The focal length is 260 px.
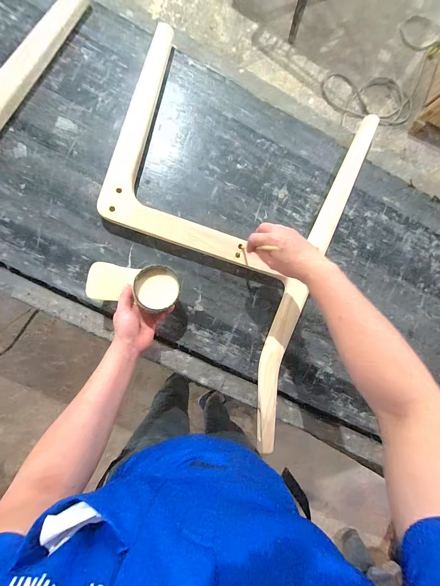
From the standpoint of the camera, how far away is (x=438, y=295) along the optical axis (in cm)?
62.6

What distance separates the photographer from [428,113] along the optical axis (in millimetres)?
1268

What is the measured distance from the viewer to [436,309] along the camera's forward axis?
2.041 ft

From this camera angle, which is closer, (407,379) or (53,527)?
(53,527)

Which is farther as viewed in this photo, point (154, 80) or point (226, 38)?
point (226, 38)

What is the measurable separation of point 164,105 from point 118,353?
1.725ft

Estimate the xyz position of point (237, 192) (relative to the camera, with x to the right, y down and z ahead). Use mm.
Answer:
(40, -225, 573)

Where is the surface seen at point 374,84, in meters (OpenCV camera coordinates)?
(0.808, -1.087, 1.339)

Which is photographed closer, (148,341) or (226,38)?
(148,341)

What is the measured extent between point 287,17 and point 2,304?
201.6cm

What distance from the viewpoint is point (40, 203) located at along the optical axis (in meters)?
0.526

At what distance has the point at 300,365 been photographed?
580mm

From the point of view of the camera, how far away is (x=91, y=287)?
45.6 cm

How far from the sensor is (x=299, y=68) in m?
1.334

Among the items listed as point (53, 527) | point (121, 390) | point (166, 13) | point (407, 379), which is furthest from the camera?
point (166, 13)

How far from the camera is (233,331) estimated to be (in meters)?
0.564

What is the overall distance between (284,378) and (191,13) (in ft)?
5.828

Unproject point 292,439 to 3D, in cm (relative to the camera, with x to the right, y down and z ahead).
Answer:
(35.1, 71.1, 124.9)

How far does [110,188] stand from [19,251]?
22.2cm

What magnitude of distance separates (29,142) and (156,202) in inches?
11.05

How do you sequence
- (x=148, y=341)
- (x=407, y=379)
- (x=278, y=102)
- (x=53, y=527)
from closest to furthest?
(x=53, y=527), (x=407, y=379), (x=148, y=341), (x=278, y=102)

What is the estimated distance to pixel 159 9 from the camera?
4.166ft

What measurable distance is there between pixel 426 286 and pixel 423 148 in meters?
1.228
